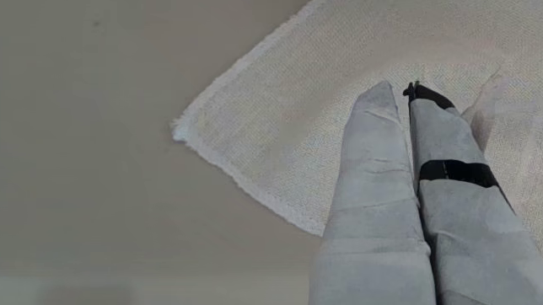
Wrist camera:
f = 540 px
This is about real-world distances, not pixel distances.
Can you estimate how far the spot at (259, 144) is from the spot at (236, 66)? about 3.5 centimetres
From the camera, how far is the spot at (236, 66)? about 24.0 centimetres
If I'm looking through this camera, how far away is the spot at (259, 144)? about 24.1 centimetres
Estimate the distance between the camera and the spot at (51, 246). about 26.6 centimetres
